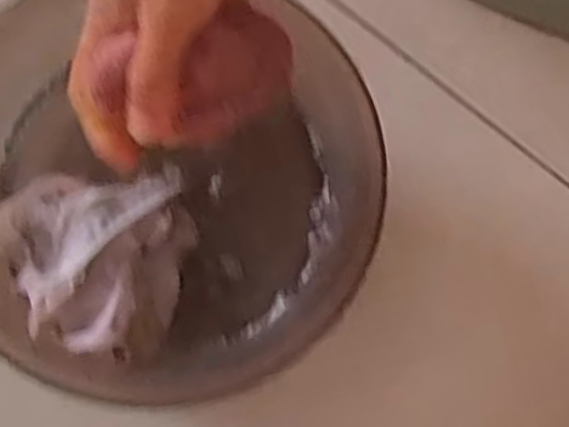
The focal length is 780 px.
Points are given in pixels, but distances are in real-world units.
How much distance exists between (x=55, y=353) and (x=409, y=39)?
370 mm

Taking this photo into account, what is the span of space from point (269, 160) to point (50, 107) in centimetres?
13.8

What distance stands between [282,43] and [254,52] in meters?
0.016

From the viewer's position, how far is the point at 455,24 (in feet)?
2.030

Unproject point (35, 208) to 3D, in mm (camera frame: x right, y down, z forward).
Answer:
(-136, -3, 425)

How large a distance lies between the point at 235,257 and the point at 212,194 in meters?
0.040

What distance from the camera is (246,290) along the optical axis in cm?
45.9

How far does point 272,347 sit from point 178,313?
71 millimetres

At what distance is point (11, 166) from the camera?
0.463 meters

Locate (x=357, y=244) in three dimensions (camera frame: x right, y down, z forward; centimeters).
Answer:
(3.8, 1.6, 41.5)

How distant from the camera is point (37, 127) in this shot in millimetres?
470

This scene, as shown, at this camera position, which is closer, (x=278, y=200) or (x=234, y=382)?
(x=234, y=382)

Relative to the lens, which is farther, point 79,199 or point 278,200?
point 278,200

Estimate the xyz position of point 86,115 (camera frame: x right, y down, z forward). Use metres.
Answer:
(-0.090, -0.044, 0.354)

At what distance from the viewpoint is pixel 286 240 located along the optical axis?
0.470 meters

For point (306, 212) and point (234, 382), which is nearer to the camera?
point (234, 382)

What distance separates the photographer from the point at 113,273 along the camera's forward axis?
42.1cm

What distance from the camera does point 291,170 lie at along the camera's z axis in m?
0.472

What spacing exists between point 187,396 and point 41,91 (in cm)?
20.8

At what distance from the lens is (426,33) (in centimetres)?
61.8

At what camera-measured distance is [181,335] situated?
447 millimetres
